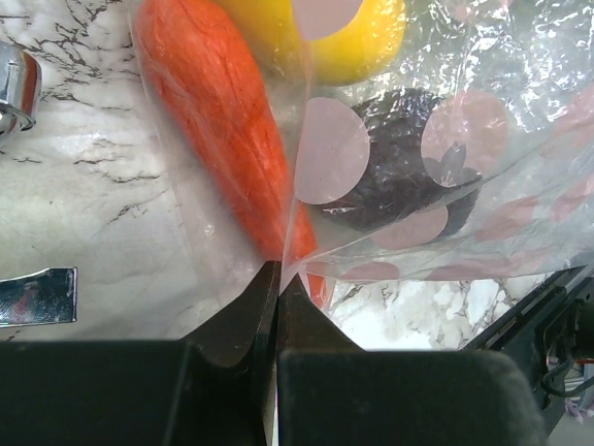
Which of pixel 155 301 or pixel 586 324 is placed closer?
pixel 155 301

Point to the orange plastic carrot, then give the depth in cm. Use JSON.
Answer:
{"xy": [222, 150], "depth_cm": 14.8}

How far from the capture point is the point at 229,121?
14.0cm

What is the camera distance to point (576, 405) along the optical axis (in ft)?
1.543

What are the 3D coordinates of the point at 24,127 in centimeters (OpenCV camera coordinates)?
(-8.2, -2.9, 12.0)

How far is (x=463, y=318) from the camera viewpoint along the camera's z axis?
30.9 cm

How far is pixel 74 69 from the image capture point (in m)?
0.138

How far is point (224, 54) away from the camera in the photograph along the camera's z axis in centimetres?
13.1

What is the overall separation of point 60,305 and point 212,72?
83 millimetres

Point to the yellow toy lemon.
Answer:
[319, 21]

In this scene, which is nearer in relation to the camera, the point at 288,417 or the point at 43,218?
the point at 288,417

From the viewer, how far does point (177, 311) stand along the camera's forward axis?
0.159 m

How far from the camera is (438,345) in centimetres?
28.4

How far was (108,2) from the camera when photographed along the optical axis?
146 mm

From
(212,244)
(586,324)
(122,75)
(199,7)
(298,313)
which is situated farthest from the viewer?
(586,324)

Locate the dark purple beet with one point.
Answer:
(391, 171)

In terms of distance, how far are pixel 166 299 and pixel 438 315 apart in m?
0.202

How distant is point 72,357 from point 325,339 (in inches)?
2.18

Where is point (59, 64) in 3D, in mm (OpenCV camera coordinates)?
(-80, -53, 135)
